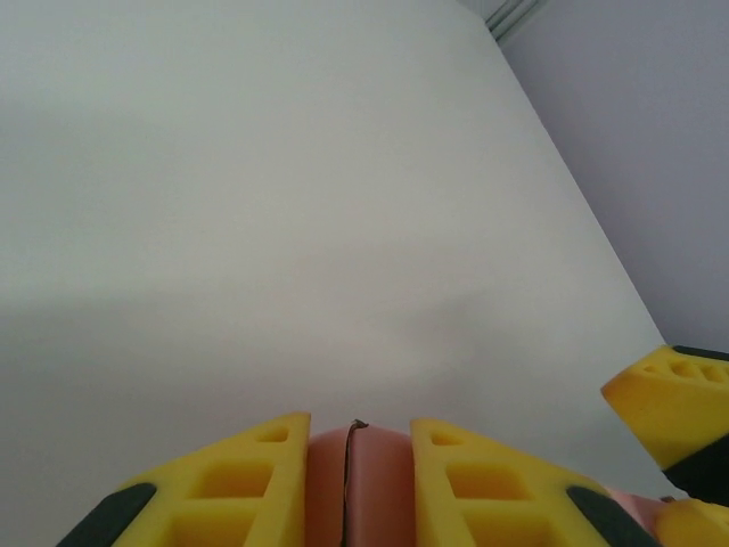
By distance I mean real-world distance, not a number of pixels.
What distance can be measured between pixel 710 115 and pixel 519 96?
0.826 feet

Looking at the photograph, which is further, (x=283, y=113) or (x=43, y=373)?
(x=283, y=113)

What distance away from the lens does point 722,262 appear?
571 mm

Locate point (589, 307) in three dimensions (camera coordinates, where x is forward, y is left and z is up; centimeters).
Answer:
(41.6, -21.4, -3.1)

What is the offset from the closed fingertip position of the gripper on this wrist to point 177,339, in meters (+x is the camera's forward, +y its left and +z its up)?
(0.074, 0.071, 0.010)

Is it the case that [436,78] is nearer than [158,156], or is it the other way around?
[158,156]

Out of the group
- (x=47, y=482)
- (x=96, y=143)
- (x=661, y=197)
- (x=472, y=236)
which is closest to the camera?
(x=47, y=482)

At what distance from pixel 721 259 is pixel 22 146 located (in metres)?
0.720

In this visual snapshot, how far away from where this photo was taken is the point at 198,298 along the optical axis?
179mm

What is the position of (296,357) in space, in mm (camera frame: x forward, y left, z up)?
(195, 28, -36)

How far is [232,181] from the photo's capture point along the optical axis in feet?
0.701

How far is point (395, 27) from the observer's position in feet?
1.350

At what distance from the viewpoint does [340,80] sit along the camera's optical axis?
0.313m

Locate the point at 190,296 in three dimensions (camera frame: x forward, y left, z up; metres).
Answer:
(0.177, 0.068, -0.009)

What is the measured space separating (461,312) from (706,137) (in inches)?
20.47

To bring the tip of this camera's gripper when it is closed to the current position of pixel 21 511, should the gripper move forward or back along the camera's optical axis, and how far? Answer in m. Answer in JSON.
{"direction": "forward", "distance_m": 0.025}

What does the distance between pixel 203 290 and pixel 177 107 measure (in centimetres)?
9.3

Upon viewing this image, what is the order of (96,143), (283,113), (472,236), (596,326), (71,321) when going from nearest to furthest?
(71,321) < (96,143) < (283,113) < (472,236) < (596,326)

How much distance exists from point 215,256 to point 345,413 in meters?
0.089

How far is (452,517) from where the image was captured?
0.056 meters

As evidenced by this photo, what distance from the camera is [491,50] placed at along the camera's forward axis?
564mm

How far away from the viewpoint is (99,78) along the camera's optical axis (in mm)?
191

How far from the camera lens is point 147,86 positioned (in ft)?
0.674

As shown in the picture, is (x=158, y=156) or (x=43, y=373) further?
(x=158, y=156)

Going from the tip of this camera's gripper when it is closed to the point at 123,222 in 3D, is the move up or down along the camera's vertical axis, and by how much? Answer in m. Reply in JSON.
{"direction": "up", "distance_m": 0.054}

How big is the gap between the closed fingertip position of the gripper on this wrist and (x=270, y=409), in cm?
9.3

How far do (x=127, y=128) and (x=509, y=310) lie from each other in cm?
26.1
